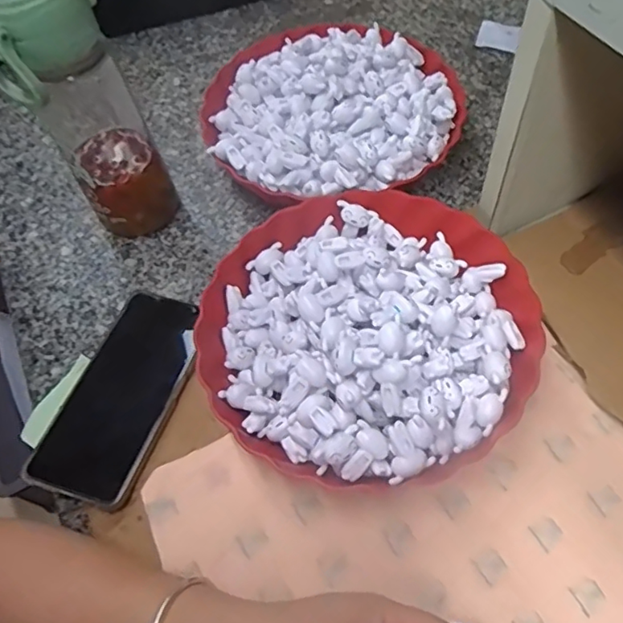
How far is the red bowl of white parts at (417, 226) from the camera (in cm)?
42.5
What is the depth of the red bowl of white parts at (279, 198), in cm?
55.0
